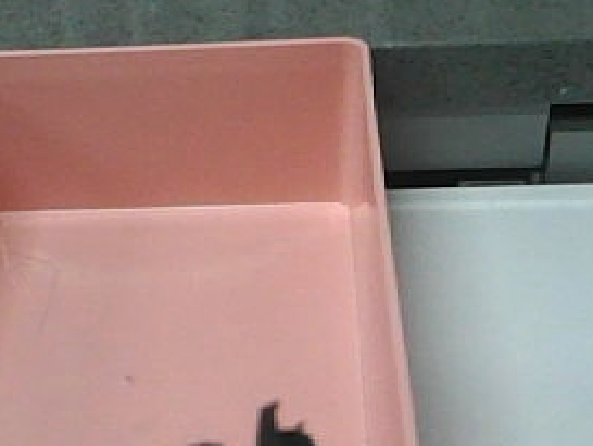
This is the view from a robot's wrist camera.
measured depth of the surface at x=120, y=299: 22 inches
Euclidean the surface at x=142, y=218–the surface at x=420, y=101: 7 inches
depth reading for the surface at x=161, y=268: 23 inches
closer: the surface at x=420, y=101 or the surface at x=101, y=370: the surface at x=101, y=370
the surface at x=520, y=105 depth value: 24 inches
